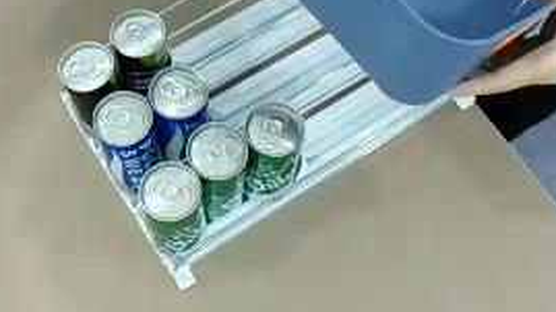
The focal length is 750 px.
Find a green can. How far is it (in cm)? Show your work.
Location: (275, 129)
Opposite edges: (249, 149), (300, 149)
Size in the image = 300 - 249 = 51 px
True size ≈ 4.3 cm
Depth = focal length * true size / size in the image = 750 * 4.3 / 51 = 63.2 cm
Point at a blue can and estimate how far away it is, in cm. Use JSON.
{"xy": [125, 118], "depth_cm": 62.8}
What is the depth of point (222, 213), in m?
0.706
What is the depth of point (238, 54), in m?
0.807
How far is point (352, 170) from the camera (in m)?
0.764
